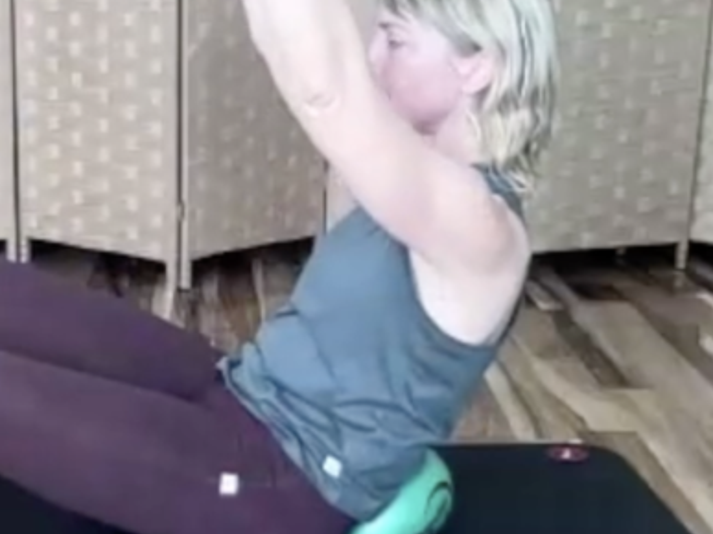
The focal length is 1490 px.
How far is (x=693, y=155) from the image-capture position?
386 cm

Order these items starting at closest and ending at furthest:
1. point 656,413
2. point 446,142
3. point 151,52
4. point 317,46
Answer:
point 317,46 → point 446,142 → point 656,413 → point 151,52

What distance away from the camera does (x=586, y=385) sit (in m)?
2.97

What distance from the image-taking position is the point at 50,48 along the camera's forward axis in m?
3.47

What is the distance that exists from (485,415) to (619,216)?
125 centimetres

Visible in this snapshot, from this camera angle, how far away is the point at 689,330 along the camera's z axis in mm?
3386

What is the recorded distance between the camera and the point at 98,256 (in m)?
3.81

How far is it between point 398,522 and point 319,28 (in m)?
0.79

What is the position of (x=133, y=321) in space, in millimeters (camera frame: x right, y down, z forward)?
(-312, 77, 2077)

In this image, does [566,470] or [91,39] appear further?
[91,39]

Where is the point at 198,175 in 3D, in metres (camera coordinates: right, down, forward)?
(-0.37, -0.21, 3.49)

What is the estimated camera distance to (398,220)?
1571mm

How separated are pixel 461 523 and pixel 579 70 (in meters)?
1.81

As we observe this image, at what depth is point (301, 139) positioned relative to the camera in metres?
3.72

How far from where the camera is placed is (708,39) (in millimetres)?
3797

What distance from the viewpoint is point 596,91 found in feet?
12.3

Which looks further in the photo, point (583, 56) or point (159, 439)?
point (583, 56)

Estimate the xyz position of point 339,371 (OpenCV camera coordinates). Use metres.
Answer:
(-0.02, 0.13, 1.81)

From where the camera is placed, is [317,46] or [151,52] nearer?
[317,46]

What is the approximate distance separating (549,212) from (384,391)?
81.4 inches

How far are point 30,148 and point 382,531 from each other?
1.88m

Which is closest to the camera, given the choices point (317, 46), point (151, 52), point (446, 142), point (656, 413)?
point (317, 46)

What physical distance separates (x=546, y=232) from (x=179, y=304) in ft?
3.20
